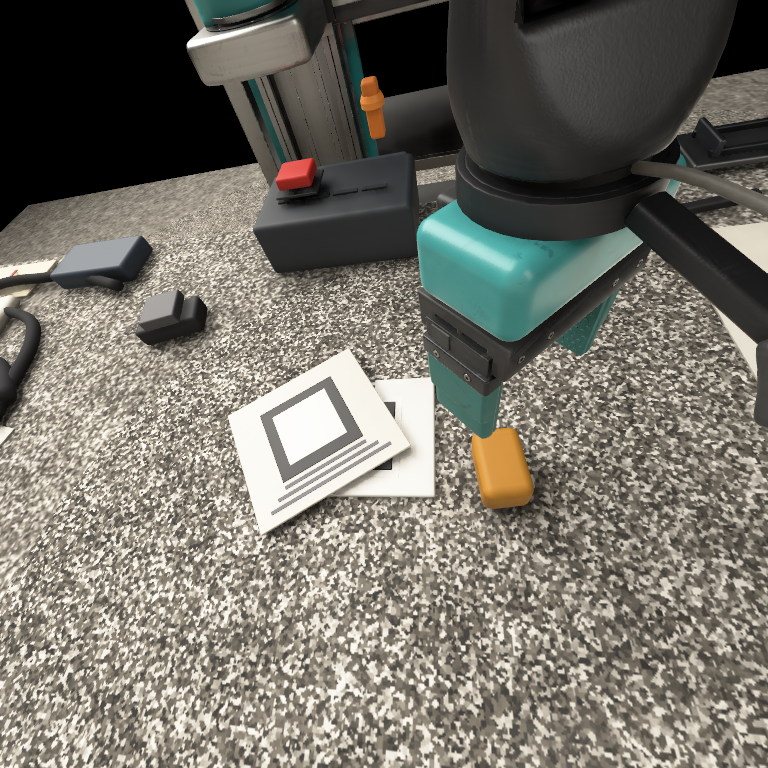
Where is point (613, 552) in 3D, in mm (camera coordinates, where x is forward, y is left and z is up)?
(282, -177, -130)

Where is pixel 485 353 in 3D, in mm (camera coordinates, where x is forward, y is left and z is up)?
(148, -41, 12)

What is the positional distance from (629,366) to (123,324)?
682mm

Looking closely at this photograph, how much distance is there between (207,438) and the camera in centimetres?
41.6

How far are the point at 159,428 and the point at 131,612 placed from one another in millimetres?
192

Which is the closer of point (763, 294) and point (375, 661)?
point (763, 294)

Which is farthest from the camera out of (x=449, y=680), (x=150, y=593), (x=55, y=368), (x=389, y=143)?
(x=389, y=143)

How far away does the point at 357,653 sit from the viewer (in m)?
0.278

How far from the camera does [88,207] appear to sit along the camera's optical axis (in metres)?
2.650

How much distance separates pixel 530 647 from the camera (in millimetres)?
260

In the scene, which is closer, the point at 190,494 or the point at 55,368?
the point at 190,494

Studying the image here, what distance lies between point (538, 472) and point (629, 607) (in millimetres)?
110

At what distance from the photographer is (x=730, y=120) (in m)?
1.748

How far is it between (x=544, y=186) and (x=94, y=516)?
0.493 m

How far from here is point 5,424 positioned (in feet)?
1.618

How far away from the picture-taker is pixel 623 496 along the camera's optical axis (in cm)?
30.2

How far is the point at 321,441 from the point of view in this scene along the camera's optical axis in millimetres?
370

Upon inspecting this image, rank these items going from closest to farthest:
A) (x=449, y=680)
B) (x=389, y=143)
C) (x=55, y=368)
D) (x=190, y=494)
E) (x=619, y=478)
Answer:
1. (x=449, y=680)
2. (x=619, y=478)
3. (x=190, y=494)
4. (x=55, y=368)
5. (x=389, y=143)

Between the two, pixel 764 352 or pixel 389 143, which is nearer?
pixel 764 352

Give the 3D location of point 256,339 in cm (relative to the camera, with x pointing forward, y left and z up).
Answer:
(49.0, 17.1, 6.0)

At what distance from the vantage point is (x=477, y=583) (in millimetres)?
288

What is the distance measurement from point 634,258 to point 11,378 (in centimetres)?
73.4

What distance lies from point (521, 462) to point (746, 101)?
2691 millimetres
